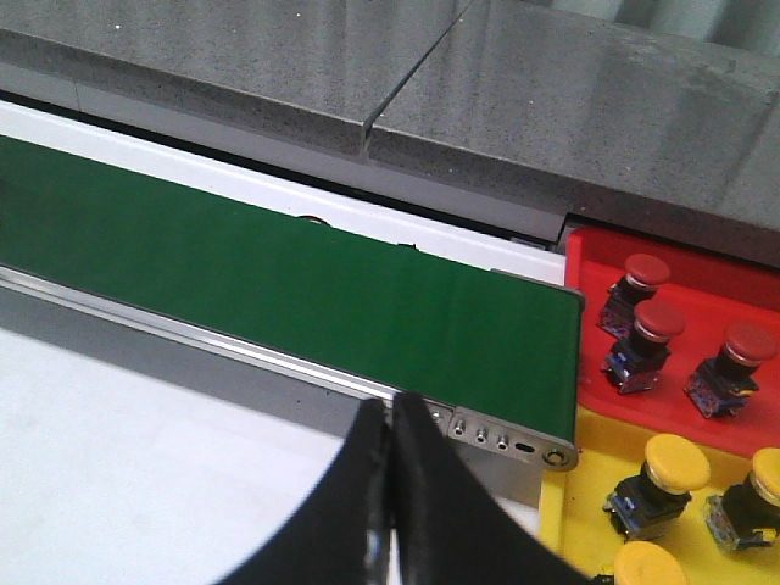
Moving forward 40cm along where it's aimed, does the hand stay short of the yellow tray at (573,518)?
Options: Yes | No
No
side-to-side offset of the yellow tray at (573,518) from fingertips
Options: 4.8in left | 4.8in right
4.8in right
